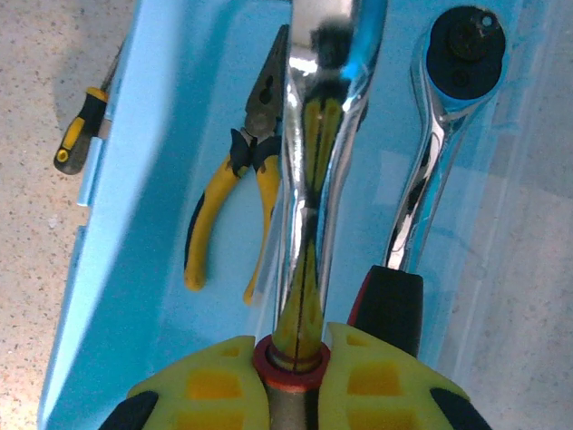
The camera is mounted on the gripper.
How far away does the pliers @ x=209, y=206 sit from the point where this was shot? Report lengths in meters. 0.205 metres.
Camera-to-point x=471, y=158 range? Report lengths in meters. 0.183 metres.
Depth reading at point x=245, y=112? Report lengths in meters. 0.212 metres.
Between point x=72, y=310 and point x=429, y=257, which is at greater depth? Point x=429, y=257.
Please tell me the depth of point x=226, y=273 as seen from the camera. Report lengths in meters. 0.210 metres.
